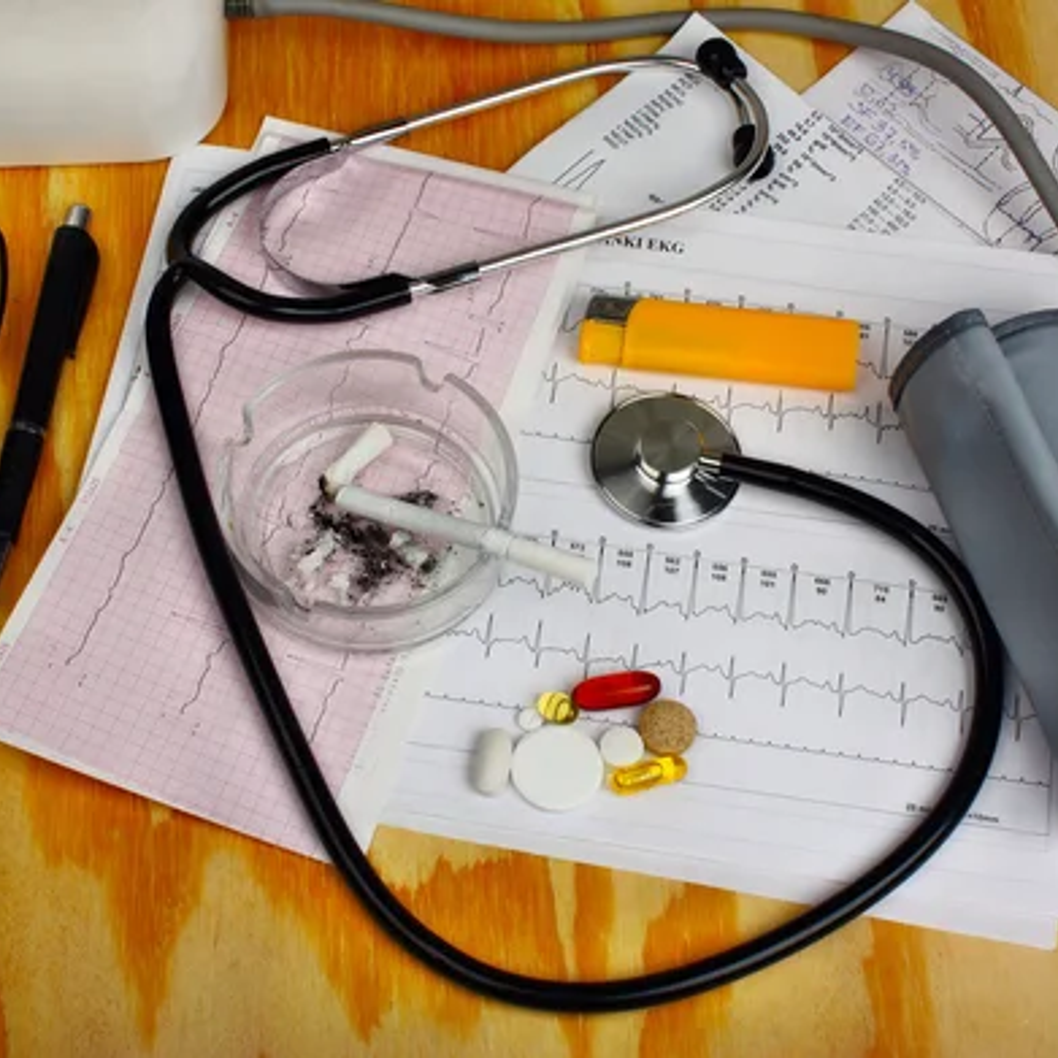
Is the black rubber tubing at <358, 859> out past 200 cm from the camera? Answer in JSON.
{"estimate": false}

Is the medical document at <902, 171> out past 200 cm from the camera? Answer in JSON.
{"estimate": false}

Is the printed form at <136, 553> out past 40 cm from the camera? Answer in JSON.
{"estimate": true}

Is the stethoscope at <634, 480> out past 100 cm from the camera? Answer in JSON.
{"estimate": false}

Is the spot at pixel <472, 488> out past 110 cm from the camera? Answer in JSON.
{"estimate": false}

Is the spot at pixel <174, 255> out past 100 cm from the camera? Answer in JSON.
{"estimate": false}

